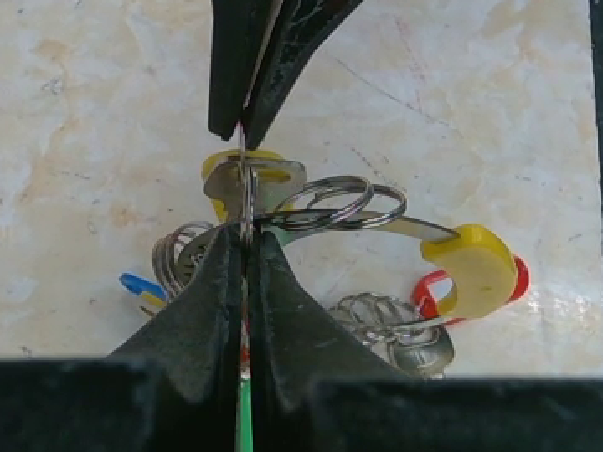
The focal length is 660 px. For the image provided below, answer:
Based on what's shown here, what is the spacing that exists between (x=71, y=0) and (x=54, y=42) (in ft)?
0.100

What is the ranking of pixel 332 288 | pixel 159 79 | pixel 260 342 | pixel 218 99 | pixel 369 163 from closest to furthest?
pixel 260 342, pixel 218 99, pixel 332 288, pixel 369 163, pixel 159 79

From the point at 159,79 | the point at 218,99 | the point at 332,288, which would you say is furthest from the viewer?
the point at 159,79

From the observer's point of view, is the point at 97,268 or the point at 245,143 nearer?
the point at 245,143

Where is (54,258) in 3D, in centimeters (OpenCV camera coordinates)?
(-11.1, 1.5, 28.9)

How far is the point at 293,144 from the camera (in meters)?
0.309

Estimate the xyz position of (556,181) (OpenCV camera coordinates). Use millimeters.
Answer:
(111, -20, 296)

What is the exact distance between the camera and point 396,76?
322 mm

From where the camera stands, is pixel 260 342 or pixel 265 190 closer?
pixel 260 342

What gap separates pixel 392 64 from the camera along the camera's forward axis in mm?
325

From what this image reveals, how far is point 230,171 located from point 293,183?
1.5cm

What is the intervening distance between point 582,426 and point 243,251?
0.102 metres

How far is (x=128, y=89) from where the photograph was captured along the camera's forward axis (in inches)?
12.81

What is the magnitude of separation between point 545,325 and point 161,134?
0.619ft

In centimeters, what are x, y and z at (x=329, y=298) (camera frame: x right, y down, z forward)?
(1.1, 3.0, 27.8)

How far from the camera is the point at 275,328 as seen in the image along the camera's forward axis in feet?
0.303

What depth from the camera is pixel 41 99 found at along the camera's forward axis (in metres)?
0.325

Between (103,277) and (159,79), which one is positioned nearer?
(103,277)

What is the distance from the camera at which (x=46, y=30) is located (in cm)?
34.4

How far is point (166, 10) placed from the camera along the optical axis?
0.346 meters

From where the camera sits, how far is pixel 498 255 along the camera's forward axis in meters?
0.165

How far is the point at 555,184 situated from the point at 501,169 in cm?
2.3

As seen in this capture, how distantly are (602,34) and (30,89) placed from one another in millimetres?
301
